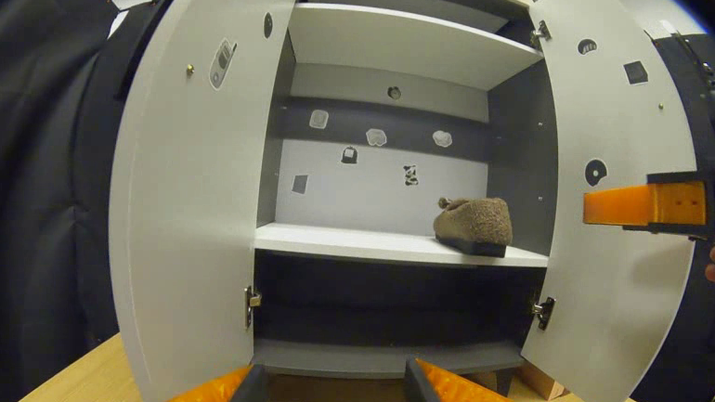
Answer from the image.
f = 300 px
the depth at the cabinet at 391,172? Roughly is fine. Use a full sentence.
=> From the viewpoint of this photo, the cabinet at 391,172 is 74 cm away.
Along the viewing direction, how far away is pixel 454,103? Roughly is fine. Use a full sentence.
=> The camera depth at pixel 454,103 is 75 cm.
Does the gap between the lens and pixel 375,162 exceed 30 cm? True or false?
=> true
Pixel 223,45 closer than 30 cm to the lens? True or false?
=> true
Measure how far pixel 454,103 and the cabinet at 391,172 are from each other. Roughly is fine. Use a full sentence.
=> Pixel 454,103 and the cabinet at 391,172 sit about 29 cm from each other.
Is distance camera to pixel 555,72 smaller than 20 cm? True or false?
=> false
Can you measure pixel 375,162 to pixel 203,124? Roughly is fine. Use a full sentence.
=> The distance separating pixel 375,162 and pixel 203,124 is roughly 56 cm.
